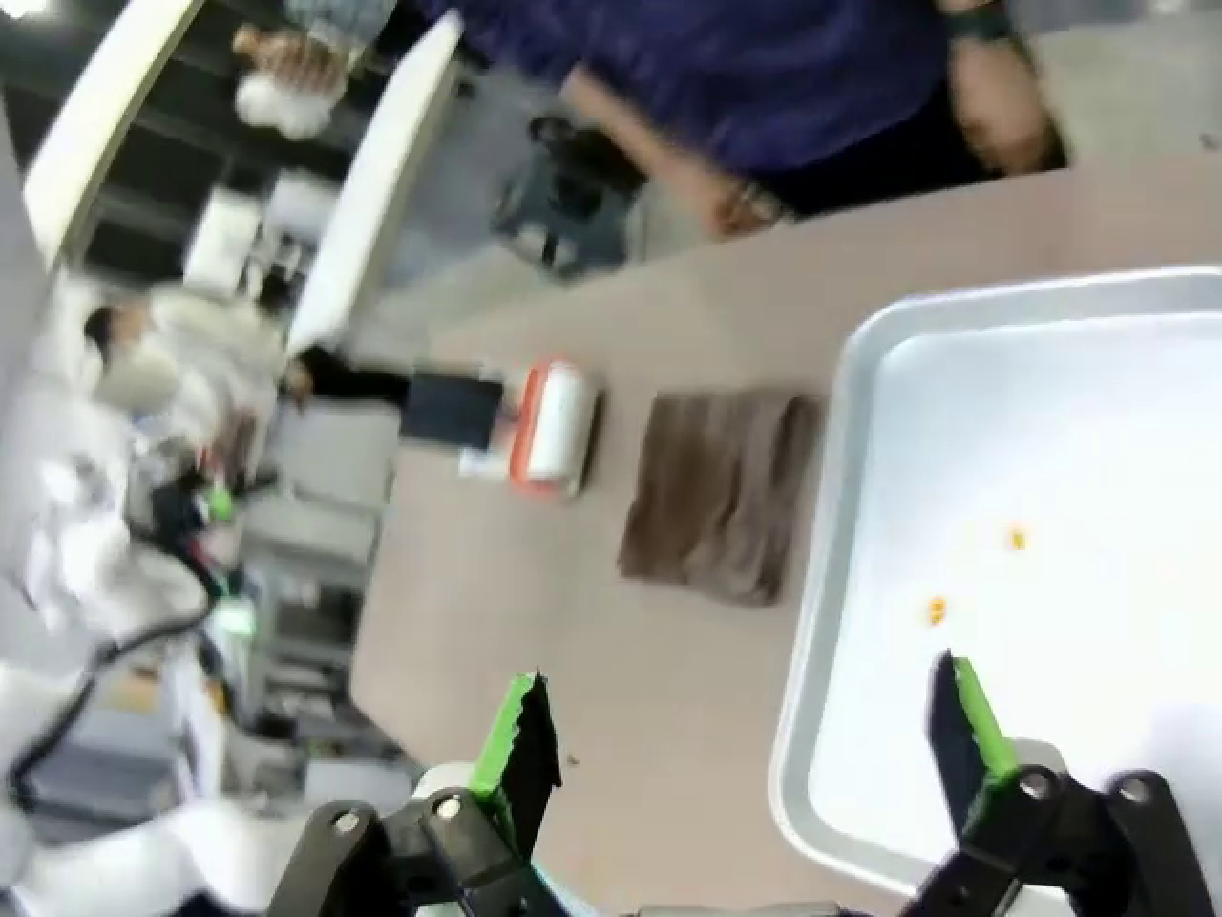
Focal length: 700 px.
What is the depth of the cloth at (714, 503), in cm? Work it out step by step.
Physical span ≈ 15.1 cm
Edges: (696, 587), (739, 392)
Apparent span = √((739 − 696)² + (587 − 392)²) = 200 px
Distance = focal length × physical span / apparent span = 700 × 15.1 / 200 = 52.9 cm
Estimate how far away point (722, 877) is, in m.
0.423
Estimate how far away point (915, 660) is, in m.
0.370
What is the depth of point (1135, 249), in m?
0.311
